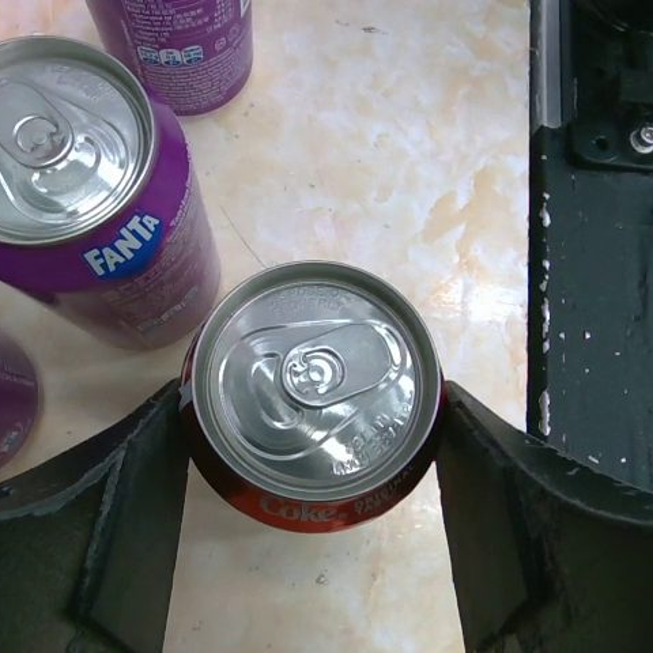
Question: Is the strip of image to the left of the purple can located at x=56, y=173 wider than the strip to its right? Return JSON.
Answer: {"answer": "no"}

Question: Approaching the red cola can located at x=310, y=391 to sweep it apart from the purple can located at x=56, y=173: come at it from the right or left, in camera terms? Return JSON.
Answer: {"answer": "left"}

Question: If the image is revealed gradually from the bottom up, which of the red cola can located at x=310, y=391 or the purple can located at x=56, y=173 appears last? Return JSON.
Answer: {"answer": "the purple can"}

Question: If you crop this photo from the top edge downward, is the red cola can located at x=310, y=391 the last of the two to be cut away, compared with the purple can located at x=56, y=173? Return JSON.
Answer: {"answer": "yes"}

